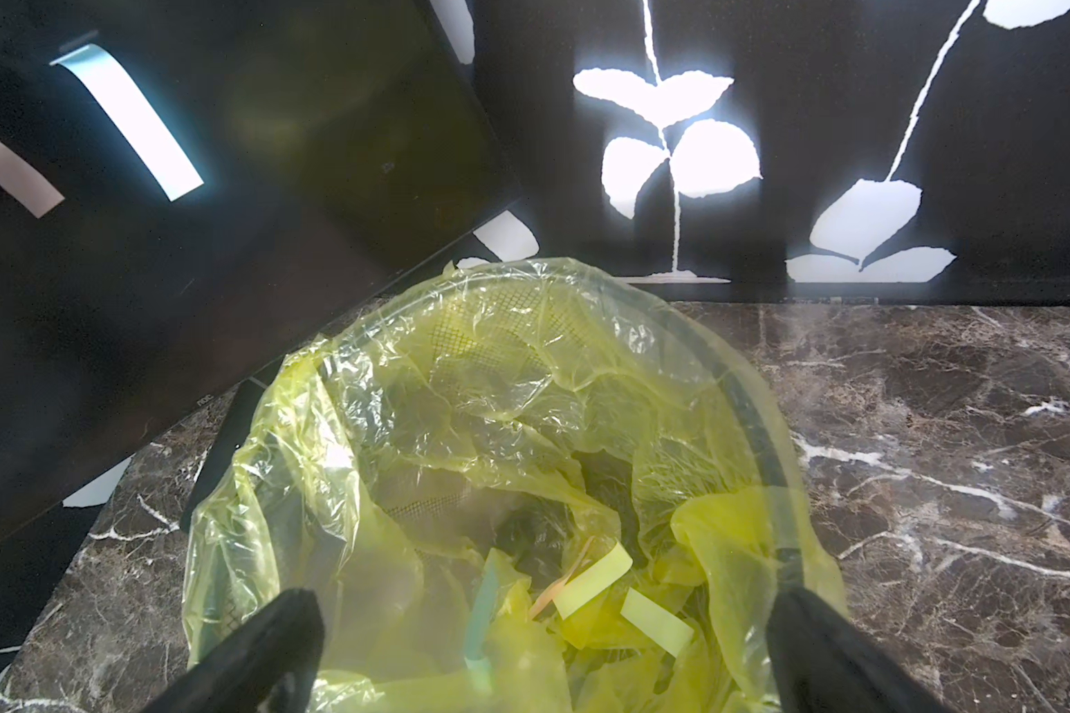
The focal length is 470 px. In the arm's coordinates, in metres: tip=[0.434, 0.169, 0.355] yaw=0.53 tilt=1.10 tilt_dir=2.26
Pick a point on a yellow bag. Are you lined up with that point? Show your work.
Yellow bag: pixel (524, 422)
Going straight down, the gripper lands at: (660, 669)
Gap right in the image ~ -0.068 m
Gap up in the image ~ 0.136 m
Image right, in the arm's axes = (cos(yaw), sin(yaw)) = (cos(0.53), sin(0.53)) = (0.863, 0.506)
Image up, in the arm's axes = (-sin(yaw), cos(yaw)) = (-0.506, 0.863)
Move = gap right * image right + gap up * image up = -0.068 * (0.863, 0.506) + 0.136 * (-0.506, 0.863) = (-0.128, 0.083) m
Goal = tip + move = (0.434, 0.169) + (-0.128, 0.083) = (0.306, 0.252) m
Length of the move = sqrt((-0.128)**2 + 0.083**2) = 0.153 m
Lined up (within 0.02 m)? 0.153 >= 0.02, so no
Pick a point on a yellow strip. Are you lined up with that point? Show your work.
Yellow strip: pixel (602, 574)
Going straight down, the gripper lands at: (660, 669)
Gap right in the image ~ -0.036 m
Gap up in the image ~ 0.058 m
Image right, in the arm's axes = (cos(yaw), sin(yaw)) = (cos(0.53), sin(0.53)) = (0.863, 0.506)
Image up, in the arm's axes = (-sin(yaw), cos(yaw)) = (-0.506, 0.863)
Move = gap right * image right + gap up * image up = -0.036 * (0.863, 0.506) + 0.058 * (-0.506, 0.863) = (-0.060, 0.032) m
Goal = tip + move = (0.434, 0.169) + (-0.060, 0.032) = (0.374, 0.201) m
Length of the move = sqrt((-0.060)**2 + 0.032**2) = 0.068 m
Lined up (within 0.02 m)? 0.068 >= 0.02, so no
